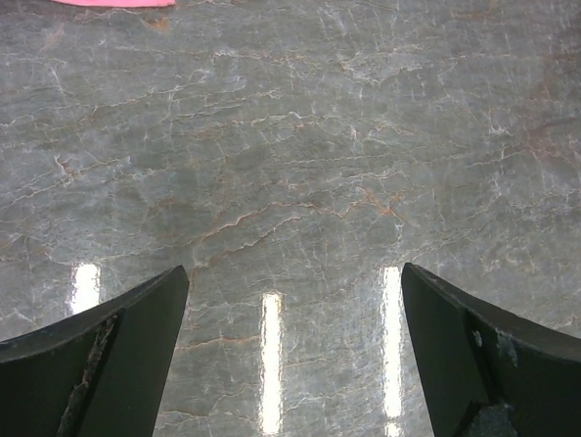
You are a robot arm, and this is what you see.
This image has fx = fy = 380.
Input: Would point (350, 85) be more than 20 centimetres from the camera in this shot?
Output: yes
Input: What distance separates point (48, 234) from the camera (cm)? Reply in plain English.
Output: The camera is 27 centimetres from point (48, 234).
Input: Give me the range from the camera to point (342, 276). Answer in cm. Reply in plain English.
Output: That's 35 centimetres.
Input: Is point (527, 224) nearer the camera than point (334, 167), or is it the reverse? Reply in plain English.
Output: Point (334, 167) is the nearer one.
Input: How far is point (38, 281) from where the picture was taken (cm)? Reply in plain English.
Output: 27 centimetres from the camera.
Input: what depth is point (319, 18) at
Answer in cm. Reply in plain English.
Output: 37 centimetres, roughly.
